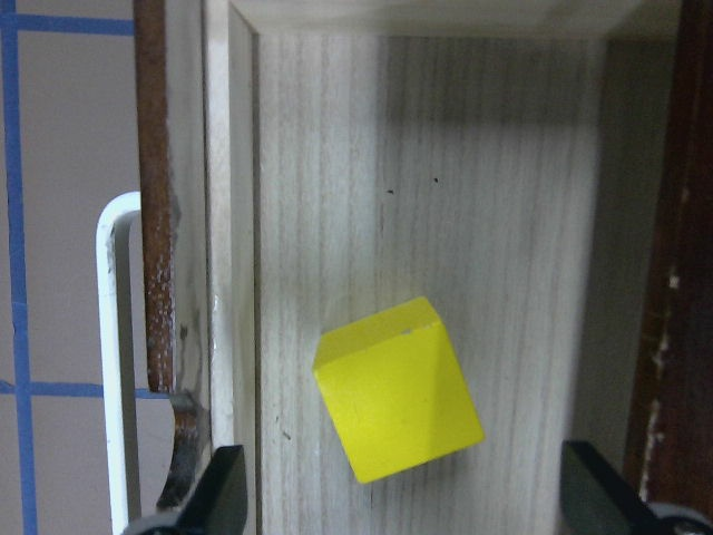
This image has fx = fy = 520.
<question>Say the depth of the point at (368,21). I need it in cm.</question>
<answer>Roughly 20.0 cm.</answer>
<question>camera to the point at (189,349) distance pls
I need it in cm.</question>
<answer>Roughly 17.4 cm.</answer>
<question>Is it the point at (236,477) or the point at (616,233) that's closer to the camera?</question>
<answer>The point at (236,477).</answer>
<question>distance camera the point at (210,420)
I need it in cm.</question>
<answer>Roughly 19.4 cm.</answer>
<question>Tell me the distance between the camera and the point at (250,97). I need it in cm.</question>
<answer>Roughly 21.1 cm.</answer>
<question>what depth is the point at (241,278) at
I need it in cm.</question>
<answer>Roughly 20.6 cm.</answer>
